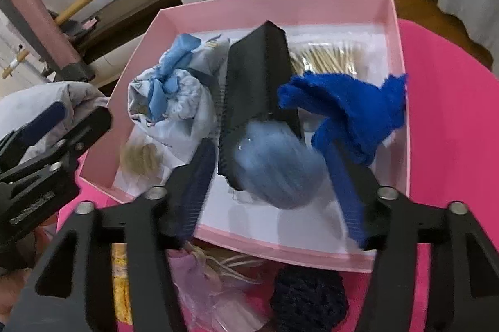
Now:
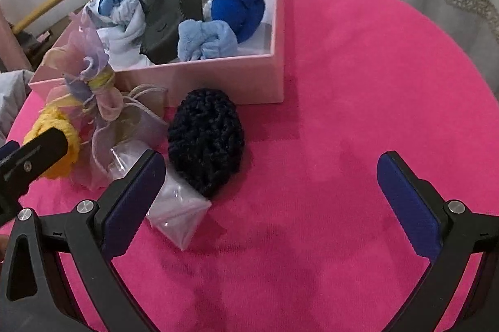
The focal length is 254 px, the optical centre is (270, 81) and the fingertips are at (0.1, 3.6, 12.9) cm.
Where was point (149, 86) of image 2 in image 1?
[244, 258]
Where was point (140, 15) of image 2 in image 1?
[207, 103]
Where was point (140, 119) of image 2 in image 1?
[232, 282]
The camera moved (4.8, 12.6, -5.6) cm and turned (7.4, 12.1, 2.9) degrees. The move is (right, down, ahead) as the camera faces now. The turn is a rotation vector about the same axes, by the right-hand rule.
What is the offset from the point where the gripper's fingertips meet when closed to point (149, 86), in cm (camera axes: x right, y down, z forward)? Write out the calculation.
In image 1: (244, 258)
Lens distortion: too large to triangulate
Depth: about 17.1 cm
Right of the camera: about -8.8 cm
Down from the camera: about 0.3 cm
From the fingertips = (right, down, depth) - fingertips = (-8.8, 0.3, 17.1) - (0.1, 3.6, 12.9) = (-8.9, -3.3, 4.2) cm
Would the fingertips close on that exact spot? no
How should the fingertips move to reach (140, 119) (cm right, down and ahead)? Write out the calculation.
In image 1: (232, 282)
Lens distortion: too large to triangulate
Depth: about 16.1 cm
Right of the camera: about -9.2 cm
Down from the camera: about 2.6 cm
From the fingertips = (right, down, depth) - fingertips = (-9.2, 2.6, 16.1) - (0.1, 3.6, 12.9) = (-9.3, -1.0, 3.2) cm
Would the fingertips close on that exact spot? no
